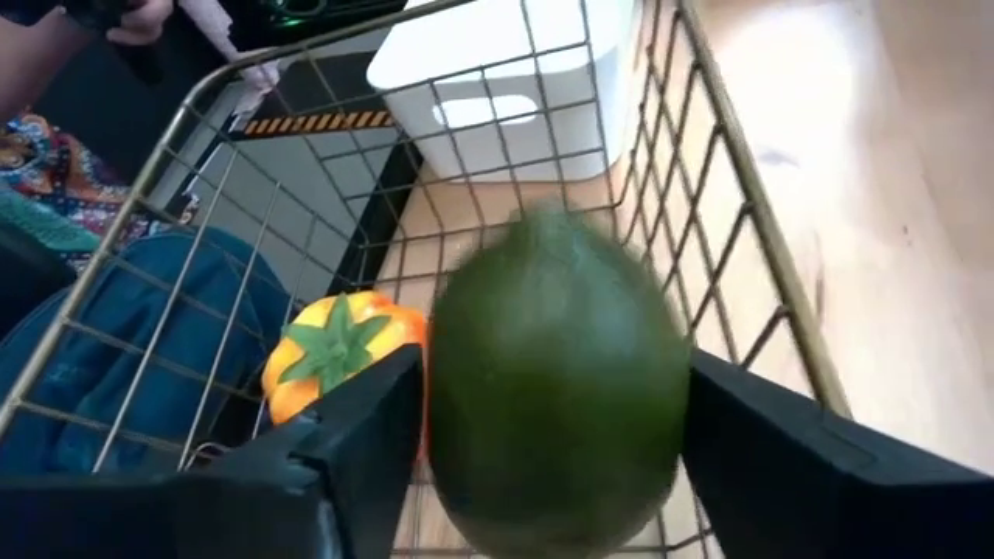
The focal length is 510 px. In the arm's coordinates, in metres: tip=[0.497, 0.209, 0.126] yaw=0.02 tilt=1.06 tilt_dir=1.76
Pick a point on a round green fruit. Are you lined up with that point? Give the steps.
Round green fruit: pixel (555, 381)
Where the gripper would land if lowered straight down: (545, 365)
Error right in the image ≈ 0.007 m
Error up in the image ≈ -0.018 m
Image right, in the arm's axes = (cos(yaw), sin(yaw)) = (cos(0.02), sin(0.02)) = (1.000, 0.020)
Image up, in the arm's axes = (-sin(yaw), cos(yaw)) = (-0.020, 1.000)
Move = error right × image right + error up × image up = 0.007 × (1.000, 0.020) + (-0.018) × (-0.020, 1.000) = (0.007, -0.018) m
New position = tip + move = (0.497, 0.209) + (0.007, -0.018) = (0.504, 0.191) m
Length of the move = √(0.007² + (-0.018)²) = 0.019 m
Lined up (within 0.02 m)? 0.019 < 0.02, so yes
